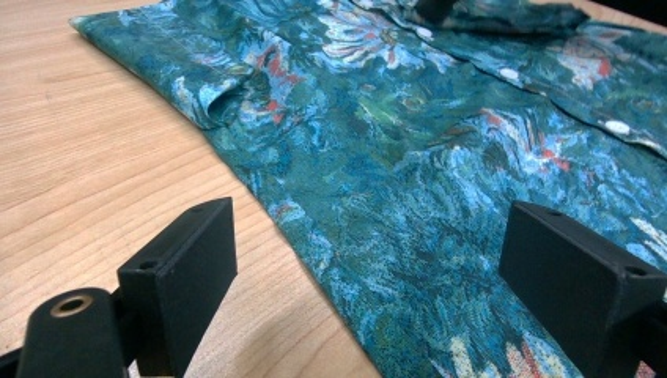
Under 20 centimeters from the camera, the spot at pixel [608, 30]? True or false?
False.
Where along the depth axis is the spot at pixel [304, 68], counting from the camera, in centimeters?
Roughly 20.0 centimeters.
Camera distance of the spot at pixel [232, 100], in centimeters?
Roughly 18.9 centimeters.
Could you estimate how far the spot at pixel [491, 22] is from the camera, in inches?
Roughly 11.2 inches.
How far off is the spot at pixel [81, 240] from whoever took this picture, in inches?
Roughly 5.2 inches.
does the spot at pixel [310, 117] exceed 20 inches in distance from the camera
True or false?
False.
